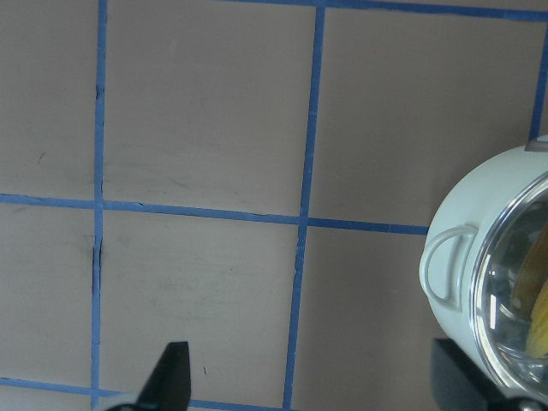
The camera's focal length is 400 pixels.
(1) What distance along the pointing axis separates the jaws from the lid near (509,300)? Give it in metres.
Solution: Something like 0.239 metres.
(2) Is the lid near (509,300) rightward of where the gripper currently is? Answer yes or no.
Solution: yes
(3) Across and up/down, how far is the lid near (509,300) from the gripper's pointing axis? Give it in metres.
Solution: Move the gripper 0.226 metres to the right and 0.064 metres down.
